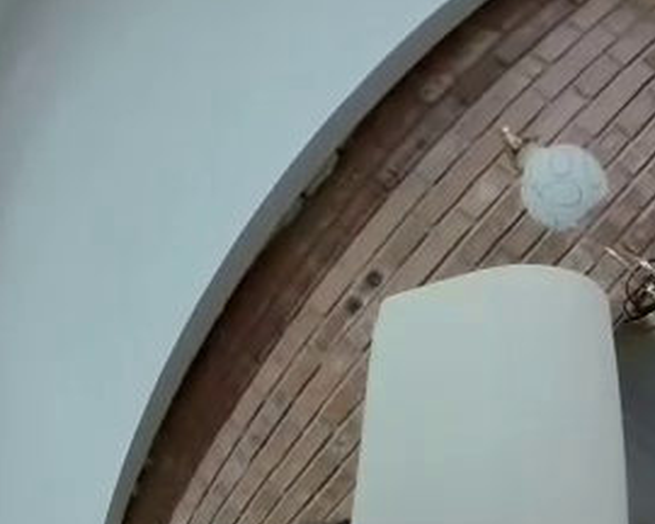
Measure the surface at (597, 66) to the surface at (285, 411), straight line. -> It comes to 102.3 centimetres.
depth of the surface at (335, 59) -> About 69.2 centimetres.
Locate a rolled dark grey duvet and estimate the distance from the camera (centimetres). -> I don't see any rolled dark grey duvet in this image.
